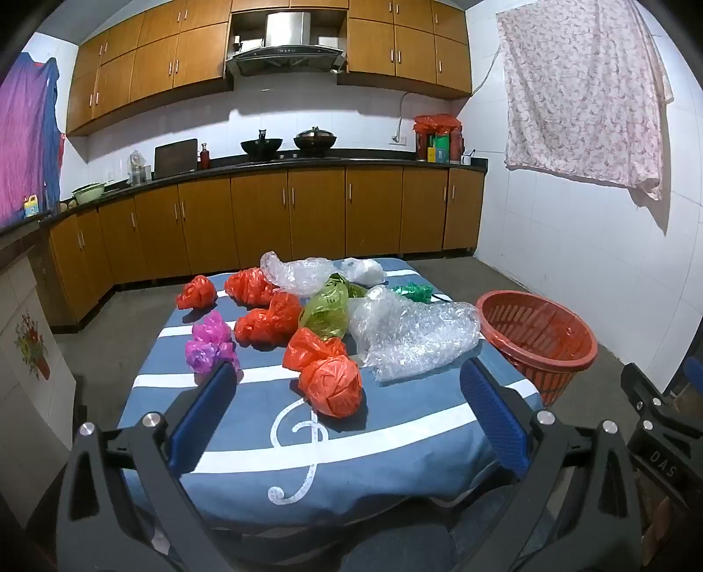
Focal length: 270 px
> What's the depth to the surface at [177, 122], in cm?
~163.5cm
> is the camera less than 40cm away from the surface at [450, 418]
yes
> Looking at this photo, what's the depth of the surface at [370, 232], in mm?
~1917mm
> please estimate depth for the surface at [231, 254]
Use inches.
~68.7in
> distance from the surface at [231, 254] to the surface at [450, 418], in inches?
~70.5in
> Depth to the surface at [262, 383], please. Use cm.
~32.3cm
